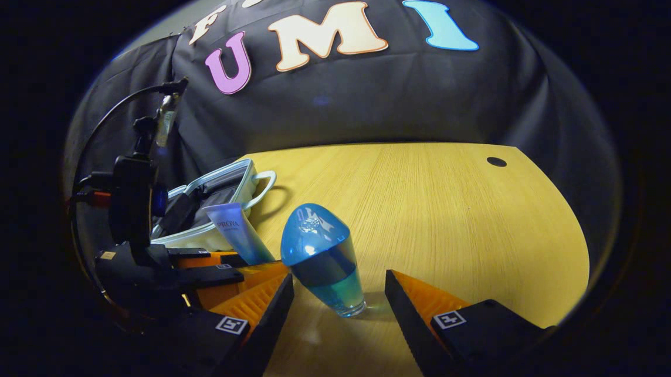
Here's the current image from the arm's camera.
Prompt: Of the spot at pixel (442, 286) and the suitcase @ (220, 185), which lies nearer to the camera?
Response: the spot at pixel (442, 286)

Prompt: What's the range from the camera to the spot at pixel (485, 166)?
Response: 0.349 metres

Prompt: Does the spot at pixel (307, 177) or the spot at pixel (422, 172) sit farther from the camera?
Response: the spot at pixel (307, 177)

